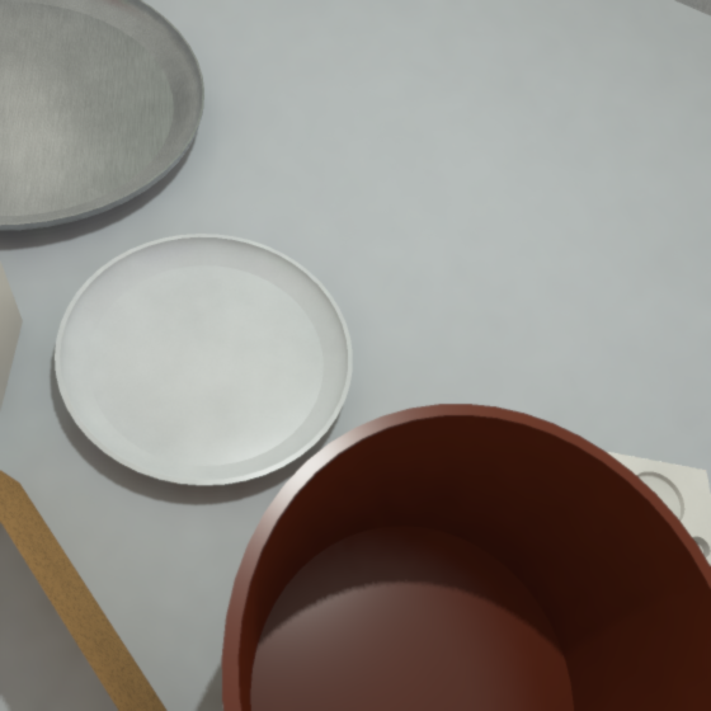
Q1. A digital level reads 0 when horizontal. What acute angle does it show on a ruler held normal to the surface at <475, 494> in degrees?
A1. 7 degrees.

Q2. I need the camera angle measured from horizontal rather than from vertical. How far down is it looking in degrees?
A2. 57 degrees.

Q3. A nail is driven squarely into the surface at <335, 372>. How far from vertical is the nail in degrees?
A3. 38 degrees.

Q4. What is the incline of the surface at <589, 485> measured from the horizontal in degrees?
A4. 87 degrees.

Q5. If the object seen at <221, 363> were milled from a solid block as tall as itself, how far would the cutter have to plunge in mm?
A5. 10 millimetres.

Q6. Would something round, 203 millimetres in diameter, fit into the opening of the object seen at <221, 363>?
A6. No.

